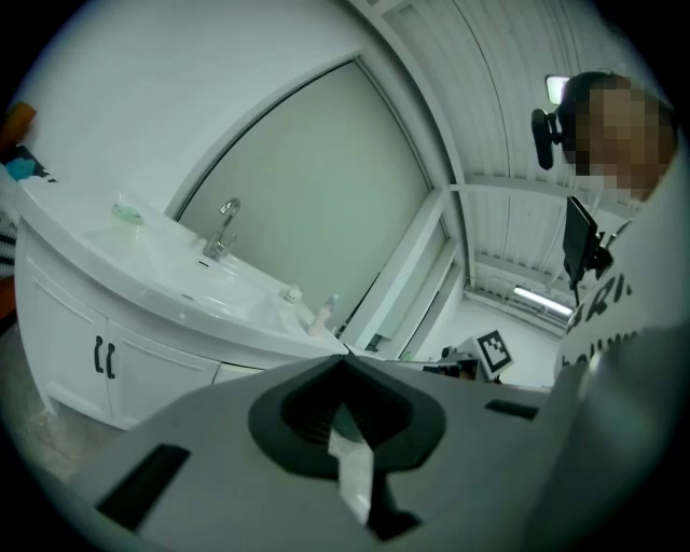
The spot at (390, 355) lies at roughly 6.9 feet from the camera.
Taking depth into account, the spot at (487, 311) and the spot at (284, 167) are 15.4 feet apart.
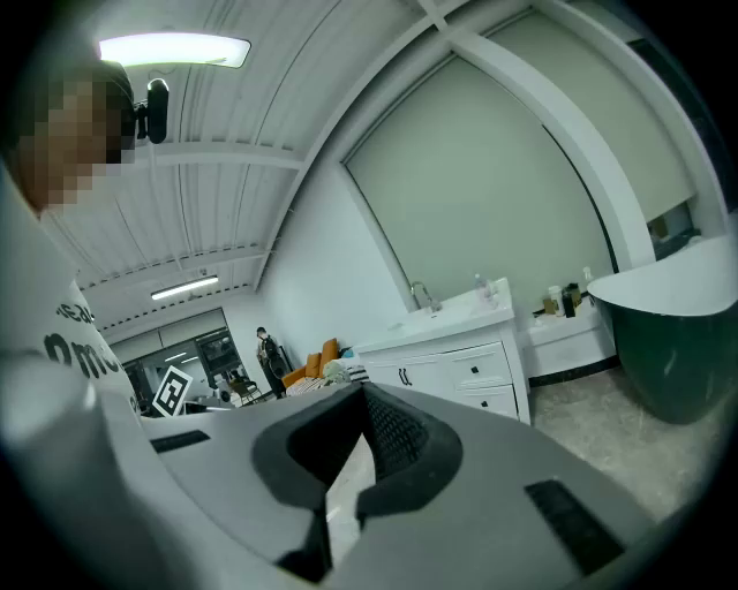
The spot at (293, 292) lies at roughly 8.7 feet from the camera.
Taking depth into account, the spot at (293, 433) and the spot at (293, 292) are 9.3 feet apart.
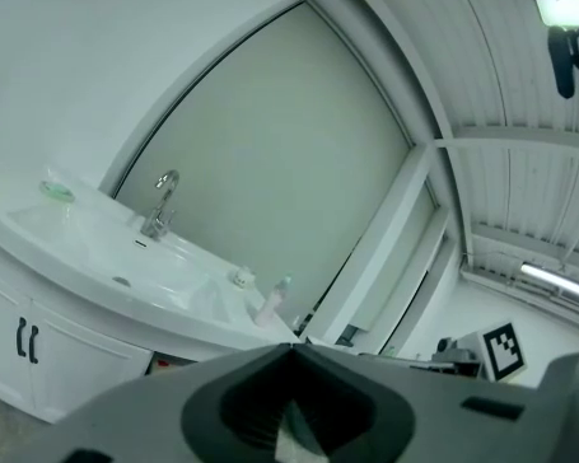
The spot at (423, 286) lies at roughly 8.0 feet from the camera.
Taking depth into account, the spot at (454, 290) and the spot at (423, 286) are 4.7 feet apart.
